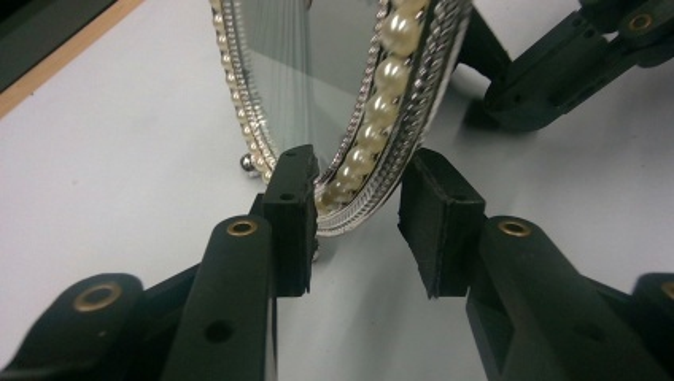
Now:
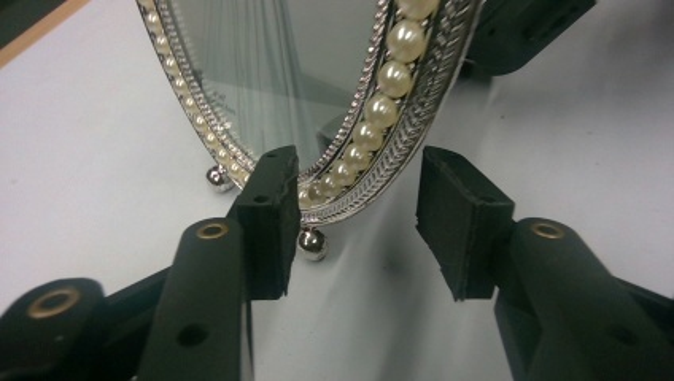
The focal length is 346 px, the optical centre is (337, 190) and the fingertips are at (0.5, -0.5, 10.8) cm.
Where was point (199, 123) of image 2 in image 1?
[240, 115]
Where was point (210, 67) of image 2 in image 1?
[256, 68]
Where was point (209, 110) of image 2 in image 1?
[249, 106]
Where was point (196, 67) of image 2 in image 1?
[245, 67]
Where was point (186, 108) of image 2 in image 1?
[233, 100]
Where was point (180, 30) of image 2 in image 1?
[238, 33]
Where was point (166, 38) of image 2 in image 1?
[226, 38]
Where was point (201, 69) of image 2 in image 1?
[249, 69]
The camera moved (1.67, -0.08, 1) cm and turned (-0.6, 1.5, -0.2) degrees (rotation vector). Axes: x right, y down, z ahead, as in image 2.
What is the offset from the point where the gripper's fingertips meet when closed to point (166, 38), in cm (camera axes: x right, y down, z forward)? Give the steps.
In image 1: (226, 38)
Lens distortion: small
Corrected for the turn = (226, 38) rotated by (0.6, -1.5, 0.2) degrees = (216, 32)
Shift in x = 216 - 166 = 50 px
Pixels from centre = 216 - 337 = -121 px
Depth = (focal length × move right - pixels from centre × move ahead) / shift = (346 × 1.67 - (-121) × 1) / 50 = (577.82 - (-121)) / 50 = 698.82 / 50 = 14.0 cm
Right of the camera = (x - centre x) × depth / focal length = (166 - 337) × 14.0 / 346 = -6.9 cm
Down from the camera = (y - centre y) × depth / focal length = (38 - 190) × 14.0 / 346 = -6.2 cm
From the fingertips = (right, down, depth) - fingertips = (-6.9, -6.2, 14.0) - (0.5, -0.5, 10.8) = (-7.4, -5.7, 3.2) cm
If I closed now, would that point be between the fingertips? no
